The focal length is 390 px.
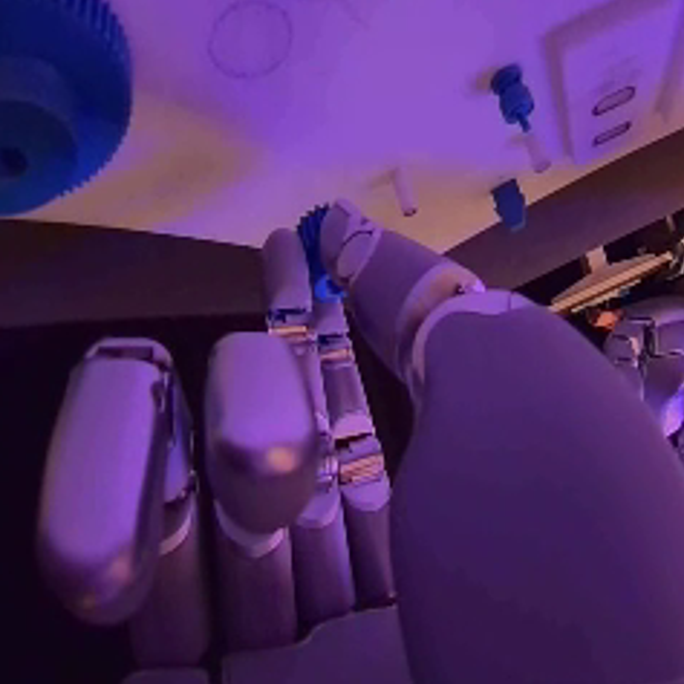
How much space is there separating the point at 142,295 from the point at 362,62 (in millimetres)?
163

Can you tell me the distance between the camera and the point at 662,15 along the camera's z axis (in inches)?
3.80

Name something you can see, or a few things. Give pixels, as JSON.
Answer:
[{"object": "blue gear", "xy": [12, 76]}]

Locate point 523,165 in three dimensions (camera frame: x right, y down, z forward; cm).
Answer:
(10.7, -8.8, 21.0)

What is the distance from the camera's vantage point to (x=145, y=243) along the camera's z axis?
168 millimetres

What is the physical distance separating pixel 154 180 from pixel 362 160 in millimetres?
85

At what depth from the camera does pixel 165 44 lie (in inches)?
3.36

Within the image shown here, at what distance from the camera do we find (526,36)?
113 millimetres

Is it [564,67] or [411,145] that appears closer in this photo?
[564,67]

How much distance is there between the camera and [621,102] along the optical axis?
148 mm

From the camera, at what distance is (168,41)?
0.279 ft

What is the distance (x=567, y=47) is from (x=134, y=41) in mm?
140

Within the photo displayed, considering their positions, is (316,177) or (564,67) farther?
(316,177)

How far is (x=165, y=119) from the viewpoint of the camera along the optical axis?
0.11m

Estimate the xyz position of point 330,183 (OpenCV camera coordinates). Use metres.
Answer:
(-0.006, -0.058, 0.173)

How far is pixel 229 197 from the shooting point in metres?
0.16

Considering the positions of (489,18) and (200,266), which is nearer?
(489,18)
